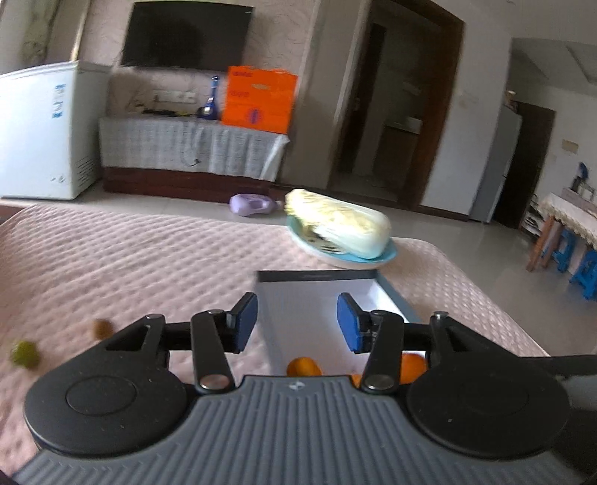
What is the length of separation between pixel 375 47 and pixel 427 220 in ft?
7.16

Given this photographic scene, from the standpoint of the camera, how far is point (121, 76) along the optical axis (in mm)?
1511

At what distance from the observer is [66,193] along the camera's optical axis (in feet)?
4.11

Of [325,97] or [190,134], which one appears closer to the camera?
[190,134]

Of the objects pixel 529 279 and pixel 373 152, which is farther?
pixel 373 152

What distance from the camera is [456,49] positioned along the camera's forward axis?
73.14 inches

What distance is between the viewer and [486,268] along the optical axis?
72.78 inches

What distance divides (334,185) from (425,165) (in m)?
0.92

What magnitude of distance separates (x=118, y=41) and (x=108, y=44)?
92 millimetres

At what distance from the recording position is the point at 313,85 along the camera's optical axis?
1.86m

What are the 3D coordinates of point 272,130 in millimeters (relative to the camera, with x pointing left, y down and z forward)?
(154, -623, 1601)

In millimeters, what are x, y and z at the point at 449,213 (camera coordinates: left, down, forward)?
(-1640, -212, 2694)

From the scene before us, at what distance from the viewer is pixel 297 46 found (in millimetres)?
1720

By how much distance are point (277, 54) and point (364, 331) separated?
2.11m

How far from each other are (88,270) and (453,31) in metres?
3.09

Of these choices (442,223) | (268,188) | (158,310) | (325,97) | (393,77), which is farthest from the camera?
(393,77)

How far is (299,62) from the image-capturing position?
178.3 centimetres

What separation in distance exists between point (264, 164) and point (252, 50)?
0.90 m

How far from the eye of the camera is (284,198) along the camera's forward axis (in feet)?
6.27

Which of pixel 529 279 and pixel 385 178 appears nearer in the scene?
pixel 529 279

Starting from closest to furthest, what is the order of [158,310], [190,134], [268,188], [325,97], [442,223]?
[158,310]
[190,134]
[268,188]
[325,97]
[442,223]

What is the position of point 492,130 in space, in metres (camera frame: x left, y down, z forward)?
(-2.085, -1.107, 2.302)

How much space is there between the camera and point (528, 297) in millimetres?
1543
